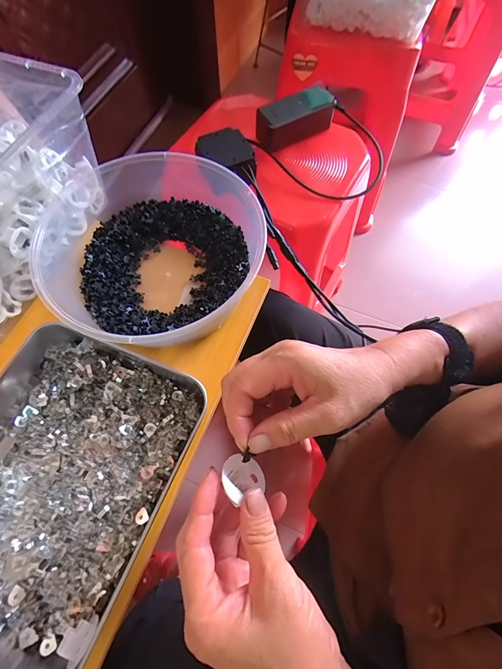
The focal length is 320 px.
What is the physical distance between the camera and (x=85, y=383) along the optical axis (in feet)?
1.110

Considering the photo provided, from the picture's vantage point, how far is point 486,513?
172 millimetres

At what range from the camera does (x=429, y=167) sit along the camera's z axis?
1.197 meters

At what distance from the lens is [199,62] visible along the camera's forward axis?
1251 mm

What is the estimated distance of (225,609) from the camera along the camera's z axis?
0.171m

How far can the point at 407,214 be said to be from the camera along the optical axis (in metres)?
1.350

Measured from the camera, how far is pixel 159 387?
332mm

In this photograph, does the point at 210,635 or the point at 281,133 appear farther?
the point at 281,133

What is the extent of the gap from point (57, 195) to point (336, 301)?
0.757m

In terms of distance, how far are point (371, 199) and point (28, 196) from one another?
3.241 feet

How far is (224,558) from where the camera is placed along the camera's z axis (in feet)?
0.698

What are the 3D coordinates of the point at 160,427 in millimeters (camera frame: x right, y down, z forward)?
(-92, 95, 322)

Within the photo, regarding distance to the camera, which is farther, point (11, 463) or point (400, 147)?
point (400, 147)

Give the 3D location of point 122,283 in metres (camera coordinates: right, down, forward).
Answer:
(-0.157, -0.063, 0.386)

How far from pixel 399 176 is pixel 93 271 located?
1.244m

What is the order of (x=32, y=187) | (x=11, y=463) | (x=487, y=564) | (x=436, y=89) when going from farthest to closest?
(x=436, y=89)
(x=32, y=187)
(x=11, y=463)
(x=487, y=564)

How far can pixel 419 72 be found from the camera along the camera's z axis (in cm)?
140.0

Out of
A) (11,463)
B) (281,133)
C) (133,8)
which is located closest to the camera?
(11,463)

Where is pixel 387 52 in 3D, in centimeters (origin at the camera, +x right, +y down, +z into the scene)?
(30.2, -62.6, 70.3)

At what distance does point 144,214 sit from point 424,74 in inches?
65.28

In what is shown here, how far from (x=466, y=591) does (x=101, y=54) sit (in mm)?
1465

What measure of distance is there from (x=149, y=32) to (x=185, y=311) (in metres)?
1.356
